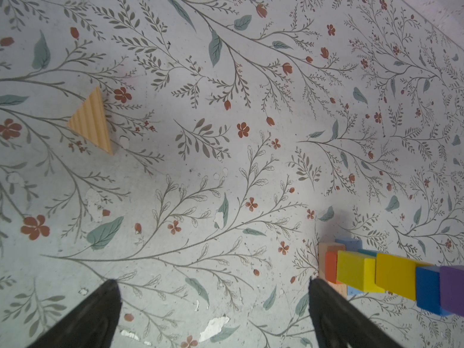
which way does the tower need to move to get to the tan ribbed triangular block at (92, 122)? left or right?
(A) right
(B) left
B

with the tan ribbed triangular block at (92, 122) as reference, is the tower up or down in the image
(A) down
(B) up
A

